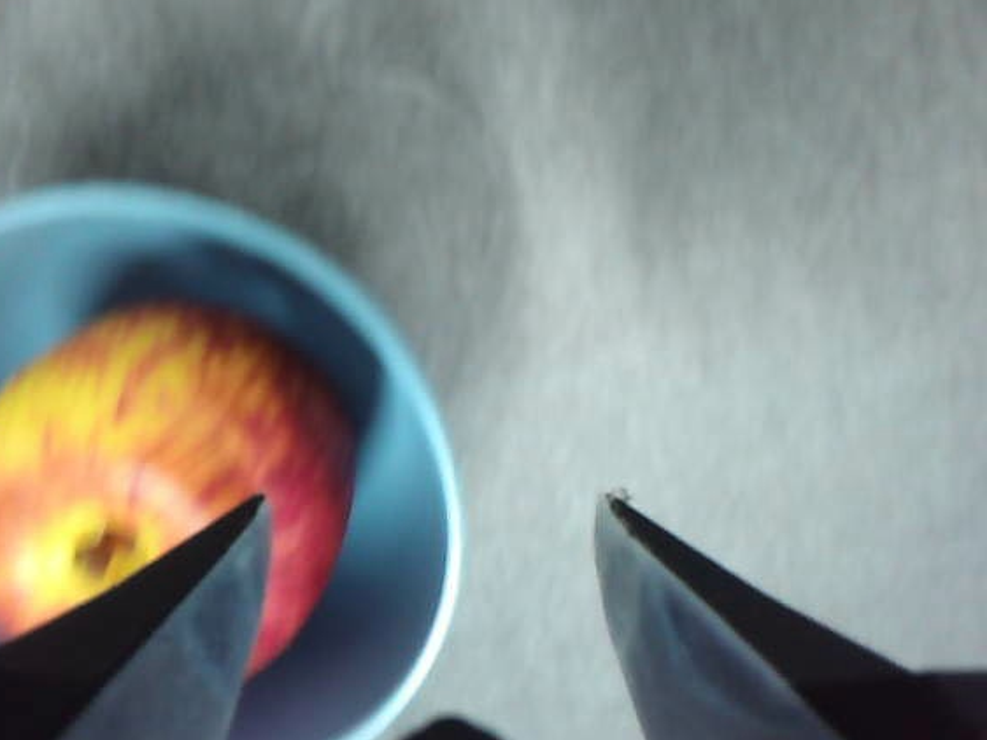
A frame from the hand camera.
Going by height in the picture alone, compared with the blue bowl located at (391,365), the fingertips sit lower.
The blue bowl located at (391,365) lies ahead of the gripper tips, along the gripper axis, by 36mm.
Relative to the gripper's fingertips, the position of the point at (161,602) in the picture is lower.
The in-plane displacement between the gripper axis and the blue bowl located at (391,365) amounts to 10mm to the left and 13mm up.
